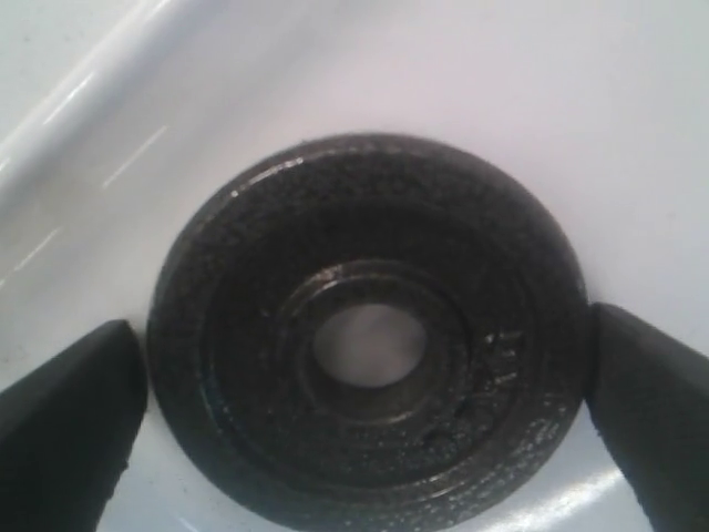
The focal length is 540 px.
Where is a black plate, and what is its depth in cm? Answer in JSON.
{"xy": [366, 210], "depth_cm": 10.1}
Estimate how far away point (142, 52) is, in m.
0.105
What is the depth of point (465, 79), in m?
0.110
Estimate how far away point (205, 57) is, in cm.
10.6
